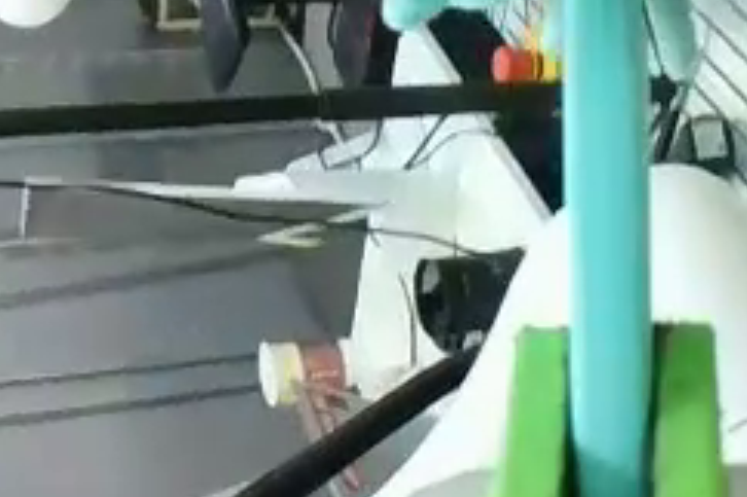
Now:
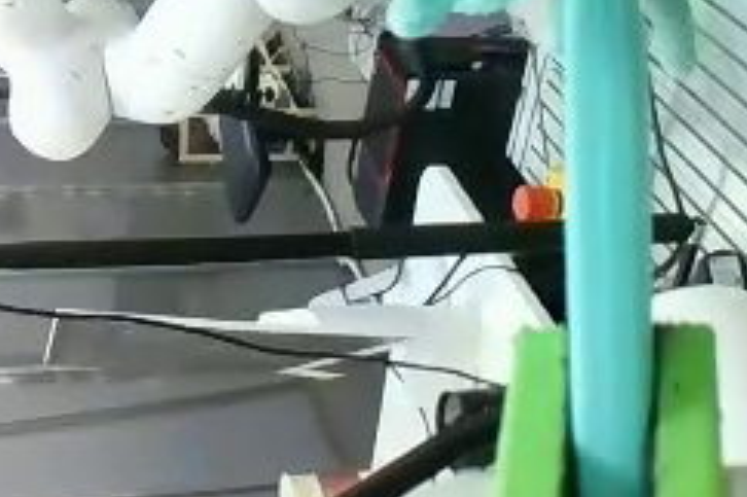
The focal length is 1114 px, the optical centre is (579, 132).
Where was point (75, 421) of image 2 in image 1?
[57, 292]
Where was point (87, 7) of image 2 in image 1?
out of view
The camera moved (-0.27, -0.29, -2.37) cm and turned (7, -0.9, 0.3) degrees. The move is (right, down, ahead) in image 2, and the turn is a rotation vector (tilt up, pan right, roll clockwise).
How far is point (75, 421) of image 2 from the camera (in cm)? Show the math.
In image 1: (57, 292)
Lens distortion: too large to triangulate
Depth by eye: about 350.5 cm
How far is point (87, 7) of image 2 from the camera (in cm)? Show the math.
In image 1: out of view, so can't triangulate
Depth by eye: about 111.9 cm
